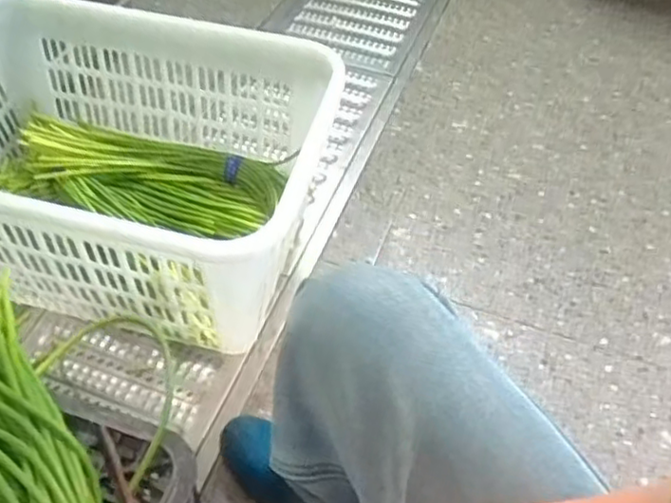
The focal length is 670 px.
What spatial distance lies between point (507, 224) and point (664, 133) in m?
0.430

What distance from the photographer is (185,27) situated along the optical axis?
3.154 feet

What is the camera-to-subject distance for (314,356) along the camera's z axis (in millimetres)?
431

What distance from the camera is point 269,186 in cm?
105.4

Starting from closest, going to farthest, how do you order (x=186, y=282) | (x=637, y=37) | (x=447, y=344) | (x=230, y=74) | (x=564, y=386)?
(x=447, y=344) → (x=186, y=282) → (x=564, y=386) → (x=230, y=74) → (x=637, y=37)

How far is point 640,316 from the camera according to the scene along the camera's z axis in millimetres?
1016

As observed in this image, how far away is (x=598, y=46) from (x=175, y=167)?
3.267 feet

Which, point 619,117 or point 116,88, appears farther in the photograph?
point 619,117

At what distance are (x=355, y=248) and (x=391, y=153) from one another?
24.1 cm

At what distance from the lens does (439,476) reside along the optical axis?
40.1 cm

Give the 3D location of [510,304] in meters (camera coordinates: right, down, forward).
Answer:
(0.263, 0.079, 1.021)

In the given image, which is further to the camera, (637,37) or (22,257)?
(637,37)

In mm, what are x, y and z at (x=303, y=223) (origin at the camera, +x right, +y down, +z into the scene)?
(-52, -45, 1090)

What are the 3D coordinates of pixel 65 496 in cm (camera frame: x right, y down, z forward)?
(-19.3, 17.5, 47.8)

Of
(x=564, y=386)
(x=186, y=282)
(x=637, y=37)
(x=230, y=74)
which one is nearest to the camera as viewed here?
(x=186, y=282)

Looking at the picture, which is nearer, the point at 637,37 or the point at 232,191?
the point at 232,191

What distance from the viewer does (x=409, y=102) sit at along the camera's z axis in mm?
1333

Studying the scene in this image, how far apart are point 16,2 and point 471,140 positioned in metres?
0.789

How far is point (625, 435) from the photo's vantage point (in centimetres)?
88.9

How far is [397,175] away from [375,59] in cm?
39.2

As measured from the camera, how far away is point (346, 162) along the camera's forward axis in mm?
1205

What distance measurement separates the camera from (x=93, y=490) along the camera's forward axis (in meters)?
0.498

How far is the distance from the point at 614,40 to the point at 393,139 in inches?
24.66
